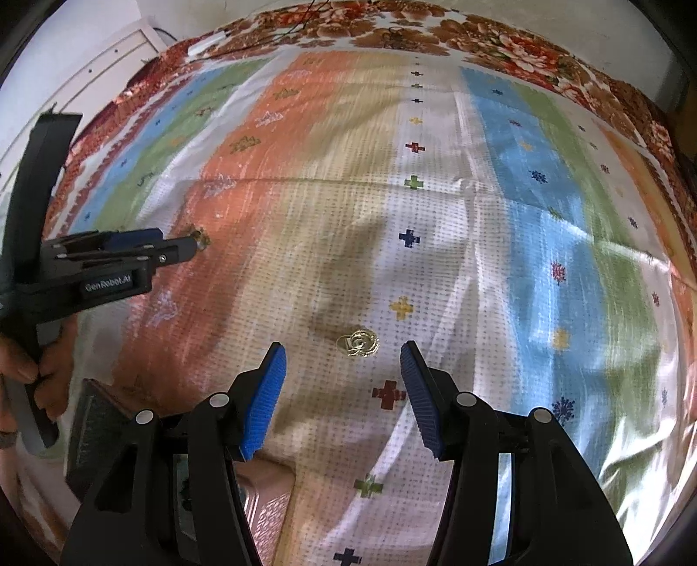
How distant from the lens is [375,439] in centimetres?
13.7

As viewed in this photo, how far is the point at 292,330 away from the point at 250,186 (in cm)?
15.0

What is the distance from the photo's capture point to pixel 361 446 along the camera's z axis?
0.448 feet

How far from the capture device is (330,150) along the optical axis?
0.25 metres

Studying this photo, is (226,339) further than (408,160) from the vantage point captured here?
No

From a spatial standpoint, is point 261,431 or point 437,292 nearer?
point 261,431

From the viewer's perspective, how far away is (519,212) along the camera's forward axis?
19.8 cm

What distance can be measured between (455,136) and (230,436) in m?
0.32

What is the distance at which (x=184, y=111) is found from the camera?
34.3 cm

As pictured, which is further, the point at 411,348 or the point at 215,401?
the point at 411,348

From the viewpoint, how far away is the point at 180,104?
36.5 centimetres

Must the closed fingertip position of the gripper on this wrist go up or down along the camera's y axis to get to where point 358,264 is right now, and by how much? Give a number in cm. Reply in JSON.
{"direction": "up", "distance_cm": 5.2}

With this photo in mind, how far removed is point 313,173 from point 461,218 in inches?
5.43

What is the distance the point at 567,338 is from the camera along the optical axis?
0.520 feet

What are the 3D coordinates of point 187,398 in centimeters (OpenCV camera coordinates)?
(-11.6, 8.3, 15.7)

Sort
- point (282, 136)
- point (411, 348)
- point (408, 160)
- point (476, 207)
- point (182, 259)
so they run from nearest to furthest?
point (411, 348)
point (182, 259)
point (476, 207)
point (408, 160)
point (282, 136)

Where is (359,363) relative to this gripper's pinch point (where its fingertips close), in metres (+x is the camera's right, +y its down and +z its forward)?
(0.007, 0.013, 0.035)

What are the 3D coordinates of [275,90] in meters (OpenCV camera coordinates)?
(-0.112, -0.306, 0.328)

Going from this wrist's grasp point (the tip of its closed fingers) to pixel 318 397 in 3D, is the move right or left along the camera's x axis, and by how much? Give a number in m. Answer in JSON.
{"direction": "left", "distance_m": 0.019}

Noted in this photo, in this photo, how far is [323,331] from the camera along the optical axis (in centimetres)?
17.5

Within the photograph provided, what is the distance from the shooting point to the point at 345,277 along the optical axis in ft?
0.62

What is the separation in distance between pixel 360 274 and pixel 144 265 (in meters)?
0.14

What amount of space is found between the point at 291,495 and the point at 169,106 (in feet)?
2.17

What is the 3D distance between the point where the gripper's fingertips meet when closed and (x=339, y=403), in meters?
0.04

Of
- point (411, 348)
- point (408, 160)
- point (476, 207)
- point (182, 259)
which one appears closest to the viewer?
point (411, 348)

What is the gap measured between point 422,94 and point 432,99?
19mm

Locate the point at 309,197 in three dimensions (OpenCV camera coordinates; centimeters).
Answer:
(-3.3, -7.6, 22.3)
